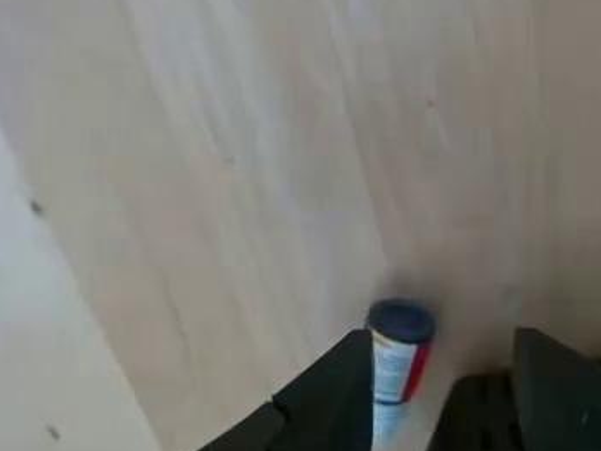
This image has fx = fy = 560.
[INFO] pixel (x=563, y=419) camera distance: 7 centimeters
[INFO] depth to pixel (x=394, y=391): 13 centimeters
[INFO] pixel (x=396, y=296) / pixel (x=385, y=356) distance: 2 centimeters
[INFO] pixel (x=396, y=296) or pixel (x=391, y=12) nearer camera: pixel (x=391, y=12)
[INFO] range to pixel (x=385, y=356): 13 centimeters
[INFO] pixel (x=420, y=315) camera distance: 14 centimeters
